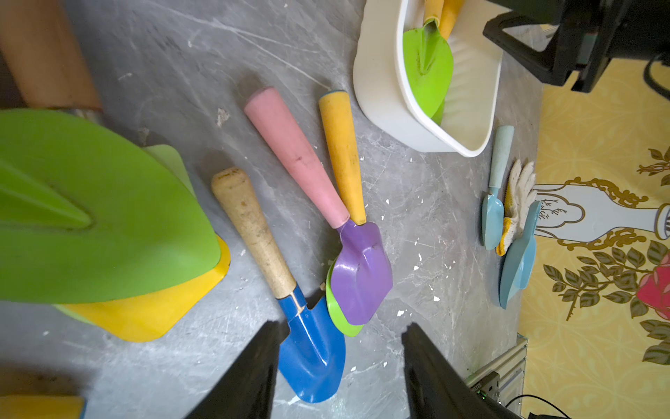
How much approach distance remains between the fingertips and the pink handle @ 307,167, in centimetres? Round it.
about 9 centimeters

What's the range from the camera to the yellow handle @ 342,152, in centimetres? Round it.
about 18 centimeters

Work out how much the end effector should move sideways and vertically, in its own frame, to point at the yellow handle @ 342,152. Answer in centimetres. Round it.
1 centimeter right; 4 centimeters up

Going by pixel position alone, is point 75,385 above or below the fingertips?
below

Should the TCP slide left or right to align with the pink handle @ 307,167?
left

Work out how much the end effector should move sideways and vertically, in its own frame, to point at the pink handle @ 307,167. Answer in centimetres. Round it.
2 centimeters left / 4 centimeters up

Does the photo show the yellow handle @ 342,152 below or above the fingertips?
above

